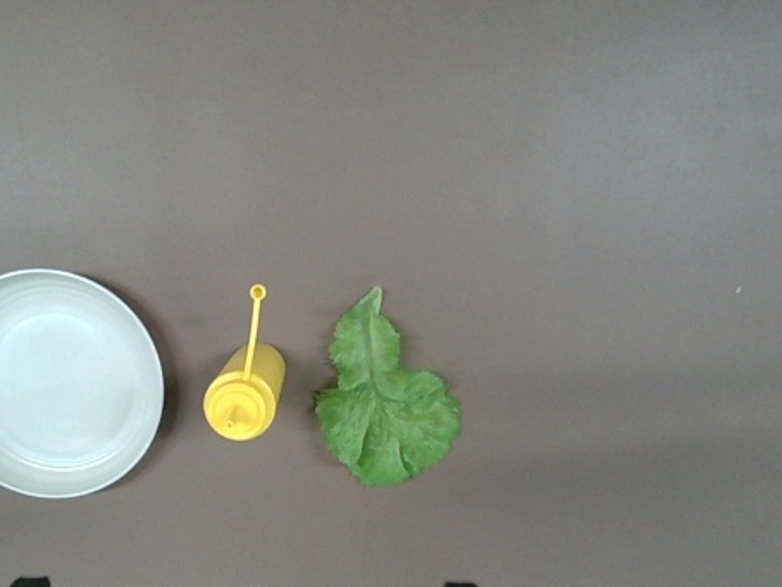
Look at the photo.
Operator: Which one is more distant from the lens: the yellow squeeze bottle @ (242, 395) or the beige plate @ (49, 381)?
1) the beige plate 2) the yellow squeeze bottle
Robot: 1) the beige plate
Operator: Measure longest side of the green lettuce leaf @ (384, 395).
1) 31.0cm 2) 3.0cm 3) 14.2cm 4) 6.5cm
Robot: 3) 14.2cm
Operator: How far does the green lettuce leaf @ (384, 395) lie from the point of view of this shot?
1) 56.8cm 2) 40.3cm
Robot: 1) 56.8cm
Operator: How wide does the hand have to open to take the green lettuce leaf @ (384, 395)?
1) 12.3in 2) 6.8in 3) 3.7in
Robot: 3) 3.7in
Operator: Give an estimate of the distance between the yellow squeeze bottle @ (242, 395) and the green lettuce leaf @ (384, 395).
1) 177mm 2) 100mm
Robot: 1) 177mm
